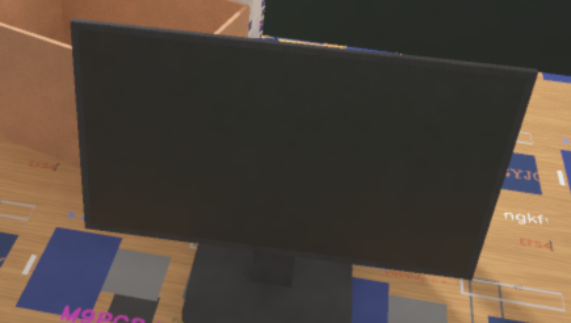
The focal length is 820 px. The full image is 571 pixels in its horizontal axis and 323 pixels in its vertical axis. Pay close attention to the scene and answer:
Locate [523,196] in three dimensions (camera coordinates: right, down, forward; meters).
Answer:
(0.373, 0.054, 1.339)

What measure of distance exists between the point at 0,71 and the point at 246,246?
1.623 feet

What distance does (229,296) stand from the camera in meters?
1.10

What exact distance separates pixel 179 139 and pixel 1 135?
49.5 cm

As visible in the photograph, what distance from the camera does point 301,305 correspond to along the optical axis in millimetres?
1099

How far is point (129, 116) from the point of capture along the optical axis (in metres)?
0.95

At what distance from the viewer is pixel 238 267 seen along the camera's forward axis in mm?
1141

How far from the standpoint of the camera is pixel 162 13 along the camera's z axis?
137.7 centimetres

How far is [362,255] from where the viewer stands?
1.06 metres

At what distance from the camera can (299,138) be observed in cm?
95.6

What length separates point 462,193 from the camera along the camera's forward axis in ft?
3.24

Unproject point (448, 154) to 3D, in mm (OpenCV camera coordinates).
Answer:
(184, -9, 953)

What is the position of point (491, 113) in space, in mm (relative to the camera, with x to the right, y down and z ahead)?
(223, -53, 915)

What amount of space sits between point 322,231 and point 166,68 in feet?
0.96

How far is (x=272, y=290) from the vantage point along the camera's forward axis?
1.11 metres
